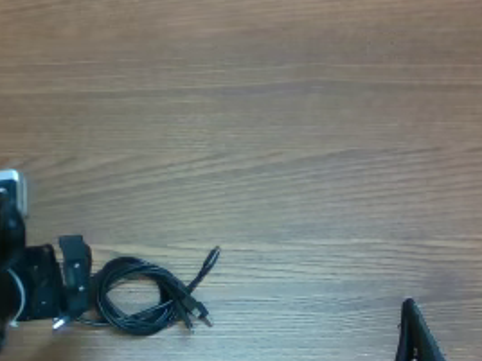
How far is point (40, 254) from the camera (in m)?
0.69
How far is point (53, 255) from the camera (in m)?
0.69
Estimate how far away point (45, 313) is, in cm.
70.2
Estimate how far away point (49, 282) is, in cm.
69.4
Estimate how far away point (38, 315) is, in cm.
70.4
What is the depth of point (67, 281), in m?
0.71
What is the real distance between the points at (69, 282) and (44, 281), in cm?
2.6
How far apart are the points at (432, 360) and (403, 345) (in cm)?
5.1
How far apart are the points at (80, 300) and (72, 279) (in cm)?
2.0
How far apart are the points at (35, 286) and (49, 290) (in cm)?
1.3
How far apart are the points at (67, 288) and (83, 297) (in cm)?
1.6
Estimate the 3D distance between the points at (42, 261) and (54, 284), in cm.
2.2
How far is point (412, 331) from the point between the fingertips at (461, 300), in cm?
5.6
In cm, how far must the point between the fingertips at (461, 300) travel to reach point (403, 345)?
7.0
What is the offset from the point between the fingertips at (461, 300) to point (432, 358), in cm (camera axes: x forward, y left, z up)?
-6.2, 4.6, -4.5
